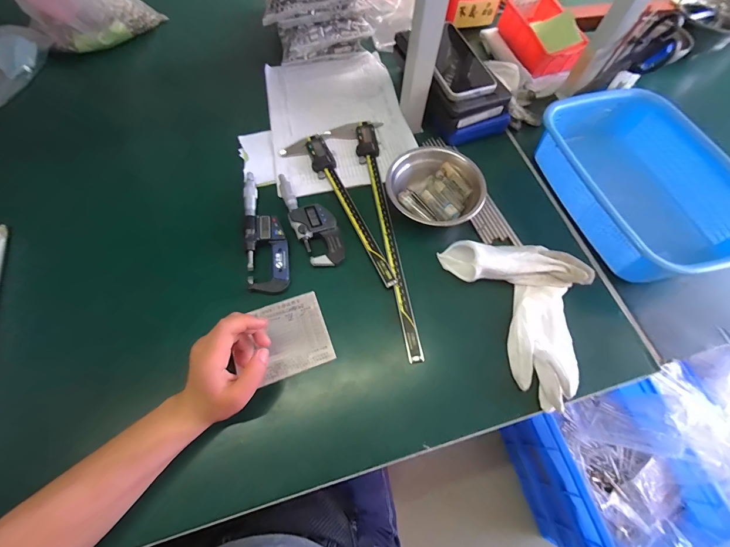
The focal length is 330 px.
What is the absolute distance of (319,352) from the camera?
37.7 centimetres

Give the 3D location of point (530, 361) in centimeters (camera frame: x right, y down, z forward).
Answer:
(18.6, 9.8, 36.8)

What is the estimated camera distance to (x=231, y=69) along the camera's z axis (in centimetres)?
63.4

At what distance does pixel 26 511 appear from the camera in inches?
10.26

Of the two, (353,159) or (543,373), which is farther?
(353,159)

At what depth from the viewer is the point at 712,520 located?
0.65 metres

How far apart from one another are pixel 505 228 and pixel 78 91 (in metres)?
0.74

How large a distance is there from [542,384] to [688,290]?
0.29m

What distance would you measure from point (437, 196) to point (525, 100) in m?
0.26

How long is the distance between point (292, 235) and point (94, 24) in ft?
1.77

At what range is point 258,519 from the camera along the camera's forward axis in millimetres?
385

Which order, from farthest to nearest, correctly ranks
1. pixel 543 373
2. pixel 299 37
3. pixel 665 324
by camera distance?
1. pixel 299 37
2. pixel 665 324
3. pixel 543 373

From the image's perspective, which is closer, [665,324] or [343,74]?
[665,324]

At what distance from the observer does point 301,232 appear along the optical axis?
42.8 centimetres

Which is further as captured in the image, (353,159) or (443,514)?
(443,514)

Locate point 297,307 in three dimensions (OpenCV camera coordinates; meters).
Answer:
(-0.083, 0.041, 0.401)

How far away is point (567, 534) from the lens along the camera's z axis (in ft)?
2.47

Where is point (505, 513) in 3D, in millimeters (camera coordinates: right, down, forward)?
(371, 633, 864)

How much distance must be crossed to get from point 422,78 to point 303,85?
0.23m

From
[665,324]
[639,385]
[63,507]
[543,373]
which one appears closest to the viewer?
[63,507]

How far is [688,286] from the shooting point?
45.8cm

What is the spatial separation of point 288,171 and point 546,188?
1.301ft

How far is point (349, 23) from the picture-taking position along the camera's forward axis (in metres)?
0.55
